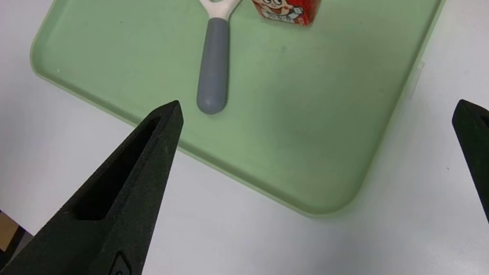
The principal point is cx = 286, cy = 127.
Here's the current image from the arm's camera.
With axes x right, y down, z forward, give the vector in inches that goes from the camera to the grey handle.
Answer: (-2.3, -2.6, 11.9)
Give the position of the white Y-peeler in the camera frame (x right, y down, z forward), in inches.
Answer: (-2.4, -0.9, 11.5)
